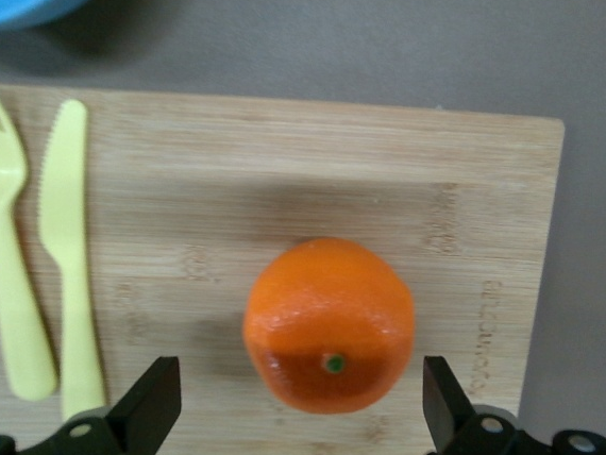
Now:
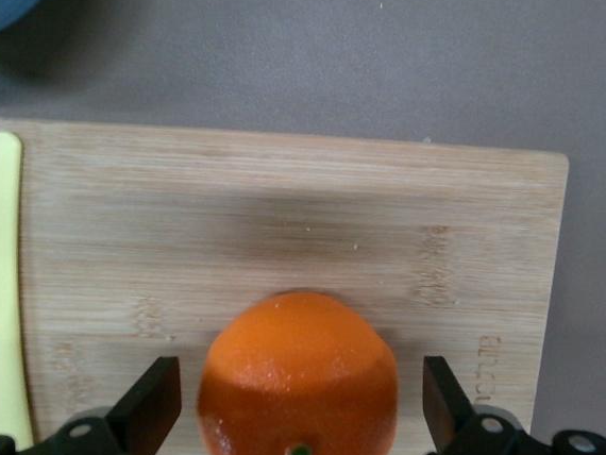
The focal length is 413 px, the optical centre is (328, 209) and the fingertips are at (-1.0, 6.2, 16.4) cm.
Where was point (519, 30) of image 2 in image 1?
[523, 7]
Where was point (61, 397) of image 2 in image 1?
[121, 330]
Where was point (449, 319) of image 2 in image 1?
[457, 265]
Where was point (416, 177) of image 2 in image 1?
[429, 139]
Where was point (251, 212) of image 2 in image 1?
[285, 170]
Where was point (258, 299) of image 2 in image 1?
[291, 247]
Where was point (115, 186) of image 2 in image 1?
[166, 147]
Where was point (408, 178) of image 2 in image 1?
[423, 140]
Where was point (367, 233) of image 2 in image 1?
[386, 189]
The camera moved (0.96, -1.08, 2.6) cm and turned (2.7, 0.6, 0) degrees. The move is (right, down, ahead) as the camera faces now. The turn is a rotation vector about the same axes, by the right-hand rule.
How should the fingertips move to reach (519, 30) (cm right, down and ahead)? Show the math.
In image 1: (523, 7)
Lens distortion: small
Without the rotation = (523, 7) rotated by (-2.7, -0.6, 0) degrees = (514, 31)
Shift in x = 514 - 519 = -5 px, too small to triangulate
Depth ≈ 18.2 cm
Right of the camera = (x - centre x) * depth / focal length = (519 - 328) * 18.2 / 413 = 8.4 cm
Down from the camera = (y - centre y) * depth / focal length = (30 - 209) * 18.2 / 413 = -7.9 cm
Offset = (right, down, depth) - fingertips = (8.4, -7.9, 18.2) - (-1.0, 6.2, 16.4) = (9.4, -14.1, 1.8) cm
Between the fingers? no
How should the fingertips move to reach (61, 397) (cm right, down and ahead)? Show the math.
In image 1: (121, 330)
Lens distortion: small
Without the rotation = (121, 330) rotated by (-2.7, -0.6, 0) degrees = (112, 352)
Shift in x = 112 - 61 = 51 px
Pixels from centre = 112 - 328 = -216 px
Depth = (focal length * move right - pixels from centre * move ahead) / shift = (413 * 0.96 - (-216) * 2.6) / 51 = (396.48 - (-561.6)) / 51 = 958.08 / 51 = 18.8 cm
Right of the camera ≈ -12.3 cm
Down from the camera ≈ 8.6 cm
Offset = (right, down, depth) - fingertips = (-12.3, 8.6, 18.8) - (-1.0, 6.2, 16.4) = (-11.3, 2.4, 2.4) cm
Between the fingers? no
